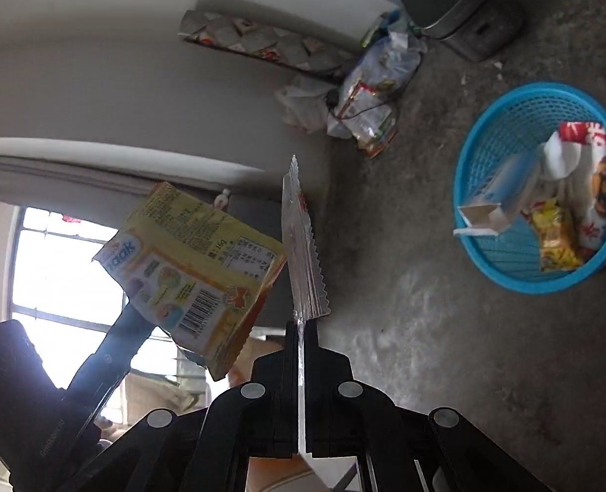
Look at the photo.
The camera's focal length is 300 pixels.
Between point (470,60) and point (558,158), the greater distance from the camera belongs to point (470,60).
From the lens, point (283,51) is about 106.8 cm away.
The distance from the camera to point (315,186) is 136.0 cm.
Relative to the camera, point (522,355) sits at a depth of 40.8 cm.
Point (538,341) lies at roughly 38.4 cm from the camera.
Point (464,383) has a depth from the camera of 52.0 cm.
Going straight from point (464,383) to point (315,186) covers 104.8 cm.
